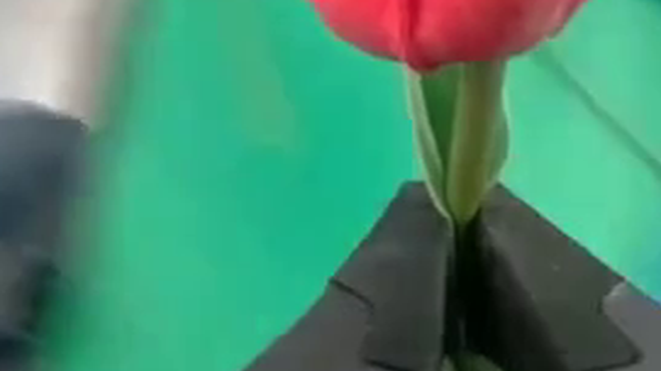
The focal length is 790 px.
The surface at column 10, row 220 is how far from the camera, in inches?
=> around 19.3 inches
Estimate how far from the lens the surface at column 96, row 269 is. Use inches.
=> around 18.7 inches
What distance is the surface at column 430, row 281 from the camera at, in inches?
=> around 3.0 inches
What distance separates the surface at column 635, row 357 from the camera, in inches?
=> around 2.4 inches
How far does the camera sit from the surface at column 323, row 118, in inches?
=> around 19.8 inches
